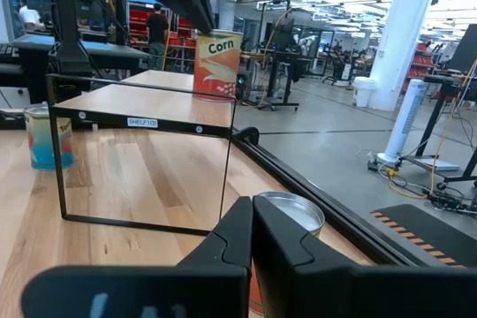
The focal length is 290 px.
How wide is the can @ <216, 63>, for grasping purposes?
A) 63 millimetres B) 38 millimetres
A
